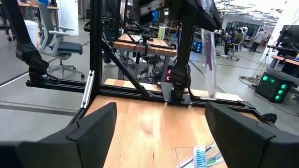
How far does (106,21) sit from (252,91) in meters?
3.305

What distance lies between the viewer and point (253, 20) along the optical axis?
524.4 cm

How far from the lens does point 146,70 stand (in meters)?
2.843

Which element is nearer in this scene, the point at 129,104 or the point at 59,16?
the point at 129,104

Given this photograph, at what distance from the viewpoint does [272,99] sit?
299.8 cm

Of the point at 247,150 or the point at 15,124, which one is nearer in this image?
the point at 247,150

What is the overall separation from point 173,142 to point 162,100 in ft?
0.751

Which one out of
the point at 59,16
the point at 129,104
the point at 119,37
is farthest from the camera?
the point at 59,16

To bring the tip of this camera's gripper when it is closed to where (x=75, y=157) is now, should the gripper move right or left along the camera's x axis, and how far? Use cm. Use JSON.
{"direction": "left", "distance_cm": 3.8}

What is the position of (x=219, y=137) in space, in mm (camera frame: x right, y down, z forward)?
(42, 33, 90)

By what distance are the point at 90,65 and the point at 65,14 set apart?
4.893m

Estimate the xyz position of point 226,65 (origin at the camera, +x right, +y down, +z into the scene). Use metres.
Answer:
(2.640, -0.611, 5.169)

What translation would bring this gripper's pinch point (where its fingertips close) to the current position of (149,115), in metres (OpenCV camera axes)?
(-0.007, 0.103, 0.456)

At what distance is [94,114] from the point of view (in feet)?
0.269

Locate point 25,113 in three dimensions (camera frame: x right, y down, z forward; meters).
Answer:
(-1.379, 0.338, 1.673)

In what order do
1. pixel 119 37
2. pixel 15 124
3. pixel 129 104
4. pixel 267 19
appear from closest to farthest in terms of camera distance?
1. pixel 129 104
2. pixel 15 124
3. pixel 119 37
4. pixel 267 19

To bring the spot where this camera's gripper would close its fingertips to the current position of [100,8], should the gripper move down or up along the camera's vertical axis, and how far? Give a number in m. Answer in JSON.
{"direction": "up", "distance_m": 0.273}

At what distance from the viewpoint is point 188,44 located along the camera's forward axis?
558 millimetres

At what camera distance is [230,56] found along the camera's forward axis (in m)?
5.713

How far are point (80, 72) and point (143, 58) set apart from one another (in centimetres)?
127.8

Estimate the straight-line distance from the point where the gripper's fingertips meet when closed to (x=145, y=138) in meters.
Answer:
0.379

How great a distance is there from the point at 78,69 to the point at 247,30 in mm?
5710

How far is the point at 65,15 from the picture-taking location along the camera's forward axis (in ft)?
14.695

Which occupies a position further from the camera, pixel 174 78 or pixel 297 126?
pixel 297 126

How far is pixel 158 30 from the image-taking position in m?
2.593

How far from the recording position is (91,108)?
0.558 meters

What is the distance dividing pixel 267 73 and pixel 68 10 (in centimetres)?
537.4
